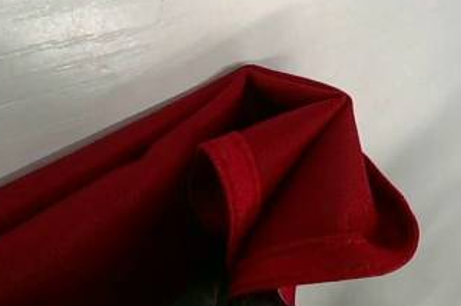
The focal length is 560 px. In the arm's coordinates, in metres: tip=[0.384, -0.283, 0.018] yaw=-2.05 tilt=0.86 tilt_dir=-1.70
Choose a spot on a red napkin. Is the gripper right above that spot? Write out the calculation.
Red napkin: pixel (59, 262)
Going straight down, the gripper lands at: (219, 248)
Offset right in the image: about -0.048 m
Offset up in the image: about 0.036 m (as if seen from straight overhead; perspective puts the point's pixel below the landing spot)
Image right, in the arm's axes = (cos(yaw), sin(yaw)) = (cos(-2.05), sin(-2.05)) = (-0.461, -0.887)
Image up, in the arm's axes = (-sin(yaw), cos(yaw)) = (0.887, -0.461)
Move = offset right * image right + offset up * image up = -0.048 * (-0.461, -0.887) + 0.036 * (0.887, -0.461) = (0.054, 0.026) m
New position = tip + move = (0.384, -0.283) + (0.054, 0.026) = (0.438, -0.257) m
Distance to move = sqrt(0.054^2 + 0.026^2) = 0.060 m
Lined up (within 0.02 m)? 0.060 >= 0.02, so no
